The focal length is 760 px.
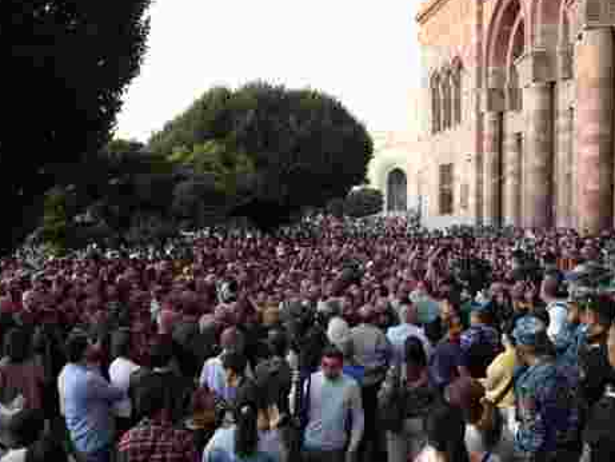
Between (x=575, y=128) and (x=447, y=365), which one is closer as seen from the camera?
(x=447, y=365)

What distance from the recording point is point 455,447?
12.0 ft

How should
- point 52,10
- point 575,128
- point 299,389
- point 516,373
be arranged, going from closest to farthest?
1. point 516,373
2. point 299,389
3. point 52,10
4. point 575,128

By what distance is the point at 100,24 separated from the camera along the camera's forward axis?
43.0 ft

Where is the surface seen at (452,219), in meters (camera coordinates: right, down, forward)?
(7.90, -0.59, 40.93)

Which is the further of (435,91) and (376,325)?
(435,91)

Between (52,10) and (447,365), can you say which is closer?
(447,365)

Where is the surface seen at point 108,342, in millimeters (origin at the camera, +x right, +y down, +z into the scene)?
(-2186, 1243, 8585)

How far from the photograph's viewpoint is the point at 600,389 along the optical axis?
506 cm

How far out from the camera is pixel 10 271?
19742 mm

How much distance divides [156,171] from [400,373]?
25.2 meters

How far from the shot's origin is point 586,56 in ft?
62.6

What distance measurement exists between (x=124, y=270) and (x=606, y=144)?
39.5 ft

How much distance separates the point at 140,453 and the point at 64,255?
2273 cm

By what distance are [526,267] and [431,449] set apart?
10.6 metres

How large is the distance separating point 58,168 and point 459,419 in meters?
11.6

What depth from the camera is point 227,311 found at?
9701 millimetres

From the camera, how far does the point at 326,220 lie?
53452 millimetres

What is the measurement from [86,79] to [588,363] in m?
10.0

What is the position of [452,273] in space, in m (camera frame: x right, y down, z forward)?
(2.80, 0.81, 14.46)

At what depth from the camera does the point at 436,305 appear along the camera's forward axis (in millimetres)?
9715

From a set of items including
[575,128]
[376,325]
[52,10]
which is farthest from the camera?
[575,128]

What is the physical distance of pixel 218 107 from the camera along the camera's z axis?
154 feet
